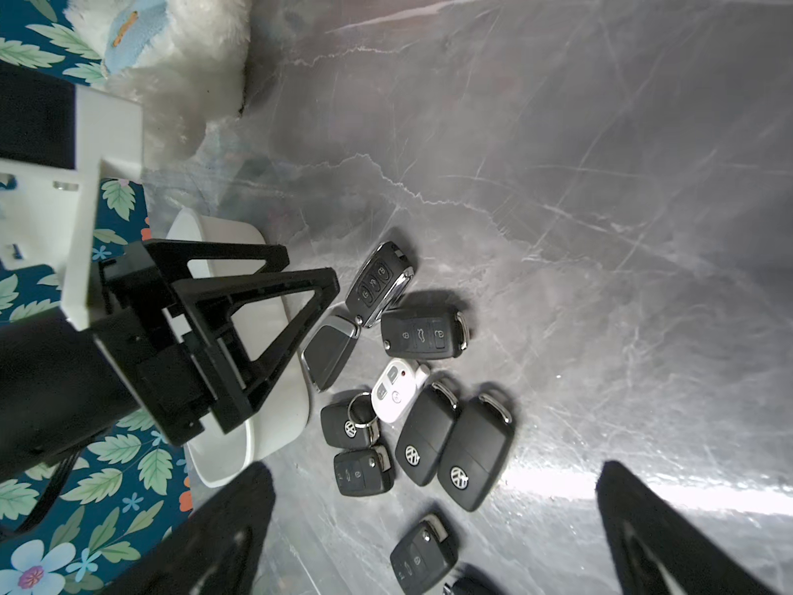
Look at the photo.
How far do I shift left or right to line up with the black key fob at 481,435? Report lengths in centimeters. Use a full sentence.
In the left-right direction, the black key fob at 481,435 is displaced from the claw by 3.4 centimeters right.

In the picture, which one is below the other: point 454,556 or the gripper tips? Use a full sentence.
Point 454,556 appears below the gripper tips in the picture.

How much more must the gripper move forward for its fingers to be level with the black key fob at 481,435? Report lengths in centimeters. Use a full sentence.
The along-axis distance from the fingertips to the black key fob at 481,435 works out to 7.7 centimeters.

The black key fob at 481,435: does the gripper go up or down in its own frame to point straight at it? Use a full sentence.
For pointing at the black key fob at 481,435, the required vertical shift in gripper coordinates is down.

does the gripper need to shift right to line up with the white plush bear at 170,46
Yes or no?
no

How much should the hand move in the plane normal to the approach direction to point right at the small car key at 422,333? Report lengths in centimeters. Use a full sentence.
To center the small car key at 422,333 on the tool axis, the gripper moves 0.1 centimeters left and 3.2 centimeters down.

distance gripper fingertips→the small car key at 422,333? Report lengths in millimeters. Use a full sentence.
The distance separating the small car key at 422,333 from the fingertips is 124 millimeters.

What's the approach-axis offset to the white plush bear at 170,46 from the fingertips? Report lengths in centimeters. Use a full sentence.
For the fingertips to be even with the white plush bear at 170,46, the arm must advance 29.4 centimeters.

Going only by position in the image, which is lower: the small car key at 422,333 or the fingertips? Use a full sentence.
In the image, the fingertips appear lower than the small car key at 422,333.

